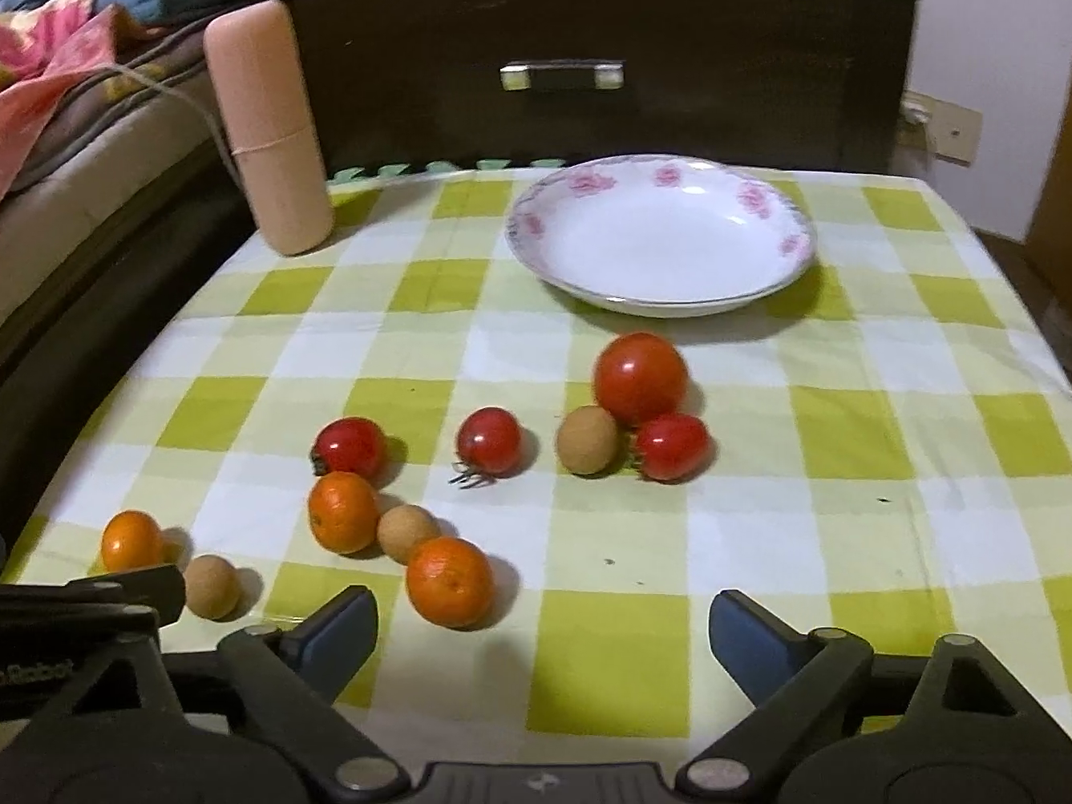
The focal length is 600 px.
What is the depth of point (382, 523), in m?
0.230
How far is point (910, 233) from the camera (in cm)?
36.2
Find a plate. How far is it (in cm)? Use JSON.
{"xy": [649, 236], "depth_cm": 36.8}
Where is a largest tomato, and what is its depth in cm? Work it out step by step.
Position in the image: (641, 373)
Edge pixels: (594, 394), (682, 360)
Size in pixels = sqrt((682 - 594)**2 + (394 - 360)**2) = 94 px
True size ~ 4.2 cm
Depth = focal length * true size / size in pixels = 600 * 4.2 / 94 = 26.8 cm
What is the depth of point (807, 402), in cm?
27.7
